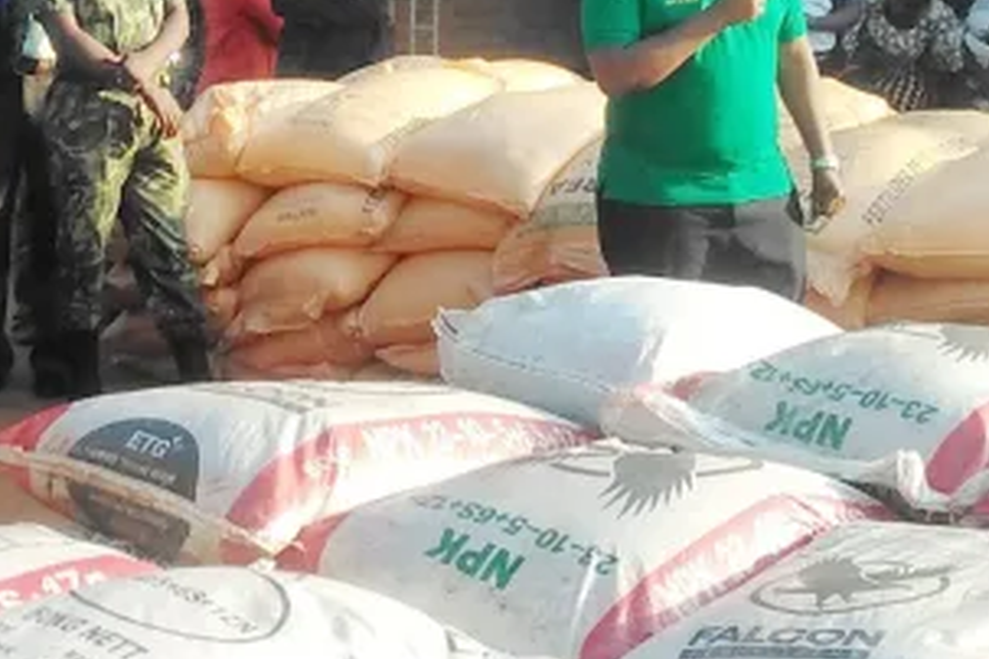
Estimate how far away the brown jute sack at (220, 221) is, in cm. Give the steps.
Endpoints: (206, 178), (206, 264)
Real span ≈ 23.7 cm
Span in the image = 264 - 178 = 86 px
Focal length ≈ 2170 px
Distance from the camera = focal length * real span / span in the image = 2170 * 23.7 / 86 = 598.0 cm
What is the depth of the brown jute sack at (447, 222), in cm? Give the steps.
Endpoints: (387, 227), (518, 220)
Real span ≈ 34.2 cm
Span in the image = sqrt((518 - 387)^2 + (227 - 220)^2) = 131 px
Distance from the camera = focal length * real span / span in the image = 2170 * 34.2 / 131 = 566.5 cm
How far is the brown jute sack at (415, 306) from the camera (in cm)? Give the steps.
Endpoints: (368, 346), (489, 251)
Real span ≈ 40.6 cm
Span in the image = sqrt((489 - 368)^2 + (346 - 251)^2) = 154 px
Distance from the camera = focal length * real span / span in the image = 2170 * 40.6 / 154 = 572.1 cm
